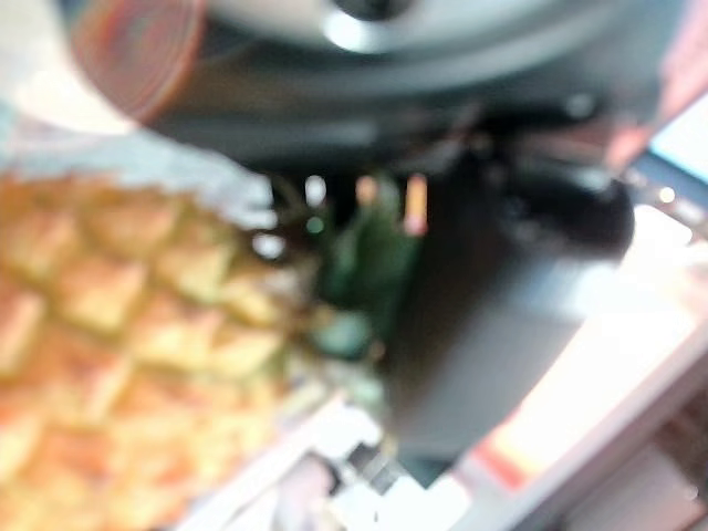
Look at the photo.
The camera sees pixel (456, 445) at a depth of 10.2 centimeters.
The camera sees pixel (76, 486) at a depth of 8.5 centimeters.
The camera sees pixel (108, 222) at a depth of 8.7 centimeters.
The camera sees pixel (51, 428) at a depth of 8.1 centimeters.
The camera sees pixel (144, 467) at a depth of 9.5 centimeters.
The camera sees pixel (269, 176) at a depth of 6.5 centimeters.
